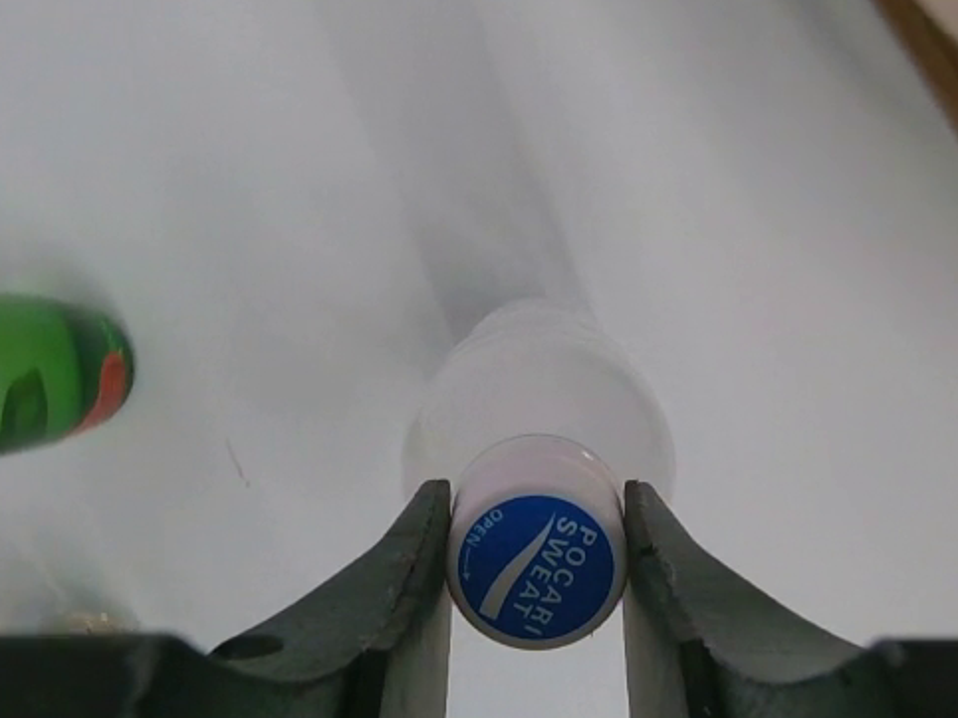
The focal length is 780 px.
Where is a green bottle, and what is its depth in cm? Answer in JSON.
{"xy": [14, 373], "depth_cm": 29.2}
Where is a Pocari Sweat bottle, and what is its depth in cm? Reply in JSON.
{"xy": [552, 407], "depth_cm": 16.2}
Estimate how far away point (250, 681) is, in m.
0.033
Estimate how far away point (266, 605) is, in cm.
38.3
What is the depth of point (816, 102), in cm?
34.6
